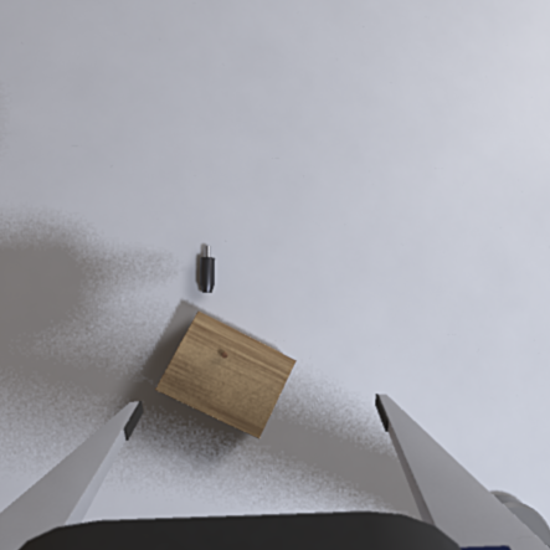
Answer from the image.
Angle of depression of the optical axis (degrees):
77°
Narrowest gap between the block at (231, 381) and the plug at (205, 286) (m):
0.017m
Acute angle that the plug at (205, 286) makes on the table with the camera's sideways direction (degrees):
89°
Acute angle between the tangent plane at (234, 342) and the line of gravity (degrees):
90°
